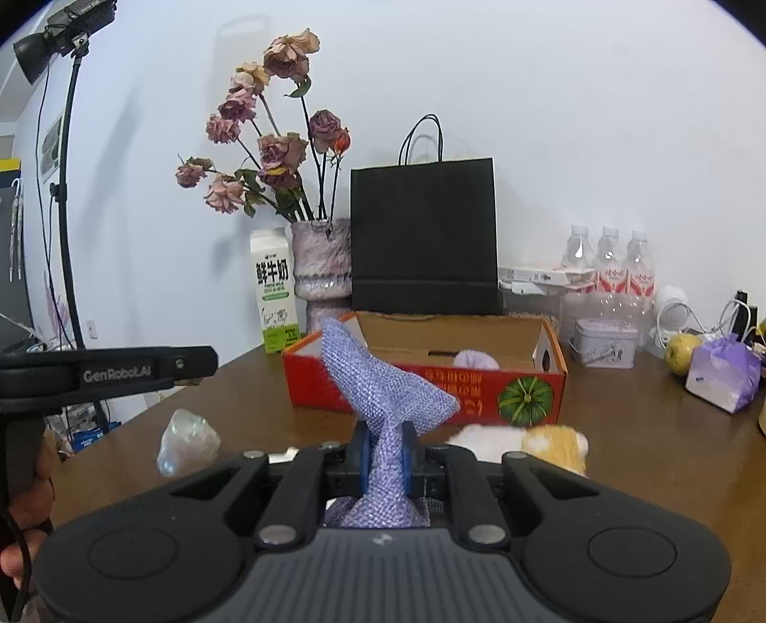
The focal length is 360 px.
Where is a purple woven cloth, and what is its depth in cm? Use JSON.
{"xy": [387, 397], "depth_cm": 13.4}
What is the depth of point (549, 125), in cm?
51.3
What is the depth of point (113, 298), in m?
1.058
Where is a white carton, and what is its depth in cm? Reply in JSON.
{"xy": [269, 249], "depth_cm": 60.2}
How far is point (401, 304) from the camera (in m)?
0.598
